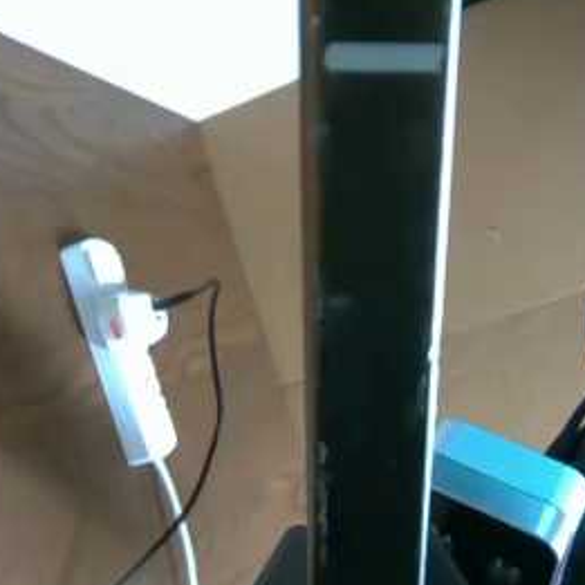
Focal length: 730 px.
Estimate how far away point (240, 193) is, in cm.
108.5
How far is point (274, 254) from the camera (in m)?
1.082
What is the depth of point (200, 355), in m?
0.862
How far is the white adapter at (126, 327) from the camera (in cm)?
66.8
